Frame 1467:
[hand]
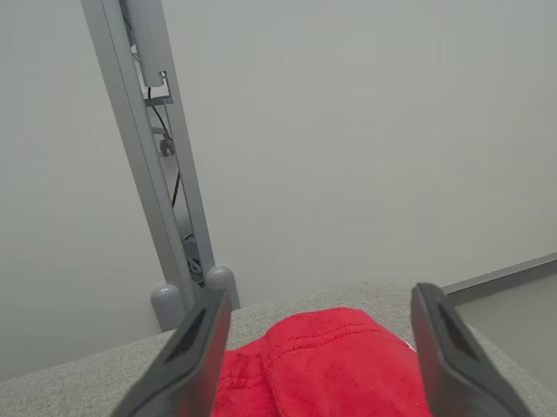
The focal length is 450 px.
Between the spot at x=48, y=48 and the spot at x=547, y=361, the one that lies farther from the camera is the spot at x=547, y=361.
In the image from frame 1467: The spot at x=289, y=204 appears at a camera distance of 64 cm.
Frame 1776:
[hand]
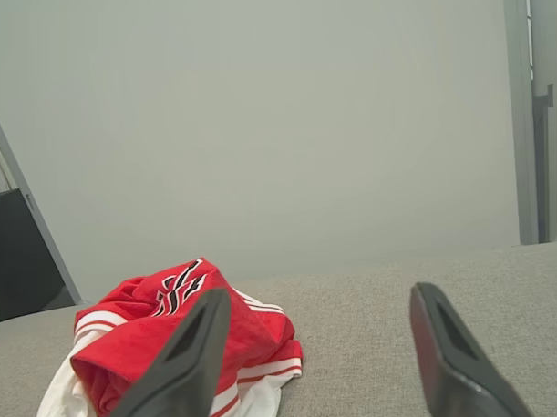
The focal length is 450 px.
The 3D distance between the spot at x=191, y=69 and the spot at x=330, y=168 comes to 29 cm.
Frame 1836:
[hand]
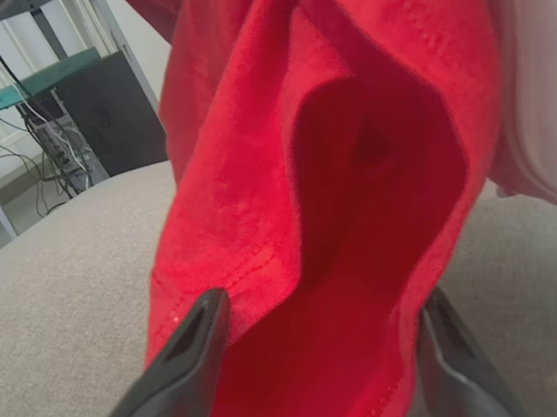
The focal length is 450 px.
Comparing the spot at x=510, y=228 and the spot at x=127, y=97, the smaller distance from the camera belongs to the spot at x=510, y=228.
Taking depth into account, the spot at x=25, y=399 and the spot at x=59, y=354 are 3 cm apart.
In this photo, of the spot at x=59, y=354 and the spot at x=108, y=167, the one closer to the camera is the spot at x=59, y=354.
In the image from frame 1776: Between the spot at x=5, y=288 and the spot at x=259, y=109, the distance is 138 cm.
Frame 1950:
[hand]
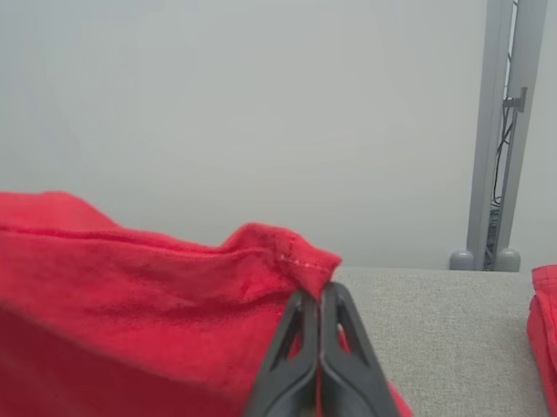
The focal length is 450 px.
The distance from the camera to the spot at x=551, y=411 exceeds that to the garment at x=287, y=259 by 17 cm.
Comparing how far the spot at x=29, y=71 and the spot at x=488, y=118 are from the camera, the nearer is the spot at x=488, y=118.
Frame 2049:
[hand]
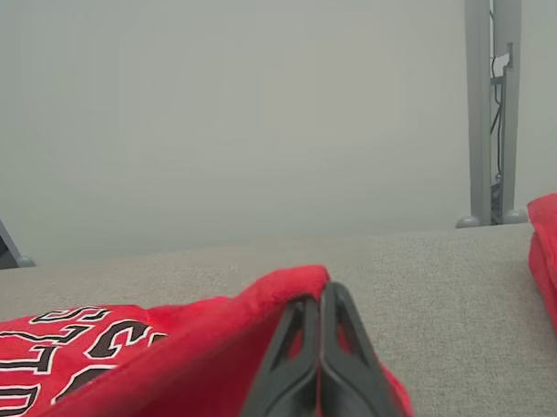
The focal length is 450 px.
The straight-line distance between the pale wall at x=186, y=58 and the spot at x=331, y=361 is 73 cm.
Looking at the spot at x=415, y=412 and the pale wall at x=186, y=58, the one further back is the pale wall at x=186, y=58.
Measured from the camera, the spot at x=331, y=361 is 8 cm away.
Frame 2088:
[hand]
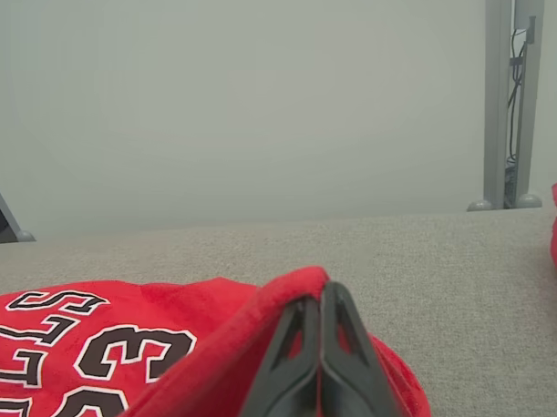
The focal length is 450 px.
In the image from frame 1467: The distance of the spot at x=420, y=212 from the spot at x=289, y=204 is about 23 cm.
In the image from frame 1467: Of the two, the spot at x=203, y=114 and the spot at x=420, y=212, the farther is the spot at x=420, y=212.
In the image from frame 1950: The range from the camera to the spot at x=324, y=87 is 69 cm.
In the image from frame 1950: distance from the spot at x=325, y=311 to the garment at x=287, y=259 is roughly 2 cm
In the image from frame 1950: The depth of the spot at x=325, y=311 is 9 cm.
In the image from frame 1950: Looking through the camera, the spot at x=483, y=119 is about 65 cm away.
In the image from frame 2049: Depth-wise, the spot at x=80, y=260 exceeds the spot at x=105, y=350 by 68 cm.
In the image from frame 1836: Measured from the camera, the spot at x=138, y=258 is 38 cm away.
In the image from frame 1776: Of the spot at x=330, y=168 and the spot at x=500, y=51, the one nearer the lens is the spot at x=500, y=51.
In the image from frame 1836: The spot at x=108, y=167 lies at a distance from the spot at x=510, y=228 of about 165 cm.
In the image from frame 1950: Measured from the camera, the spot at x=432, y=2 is 61 cm away.
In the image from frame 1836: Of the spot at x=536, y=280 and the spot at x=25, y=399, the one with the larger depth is the spot at x=25, y=399.
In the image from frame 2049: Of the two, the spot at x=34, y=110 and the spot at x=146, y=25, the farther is the spot at x=34, y=110.
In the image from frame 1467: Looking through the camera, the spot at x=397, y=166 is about 67 cm away.
